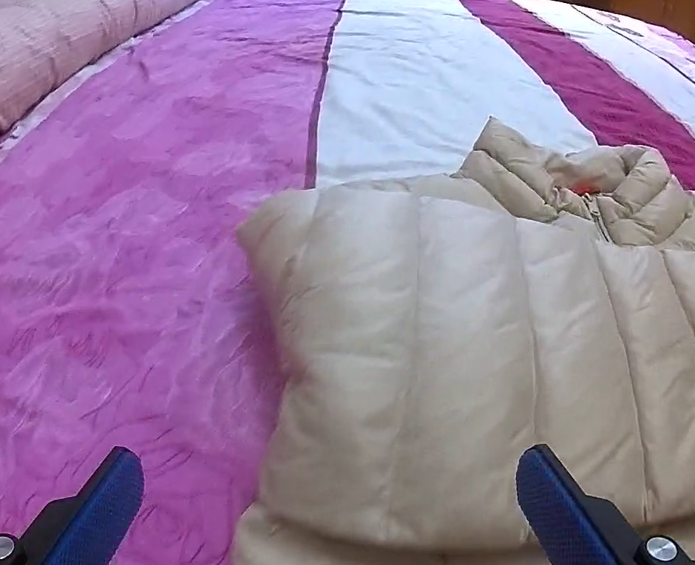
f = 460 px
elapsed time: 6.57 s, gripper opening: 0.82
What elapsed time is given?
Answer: 6.57 s
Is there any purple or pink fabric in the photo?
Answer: Yes, there is.
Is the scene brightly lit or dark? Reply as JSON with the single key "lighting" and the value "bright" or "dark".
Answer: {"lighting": "bright"}
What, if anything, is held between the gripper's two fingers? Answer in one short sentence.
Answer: The gripper's fingers are open and not gripping anything.
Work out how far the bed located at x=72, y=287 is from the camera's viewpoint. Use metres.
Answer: About 0.281 meters from the camera.
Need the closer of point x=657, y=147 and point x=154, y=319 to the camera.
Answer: Point x=154, y=319, by the look of it.
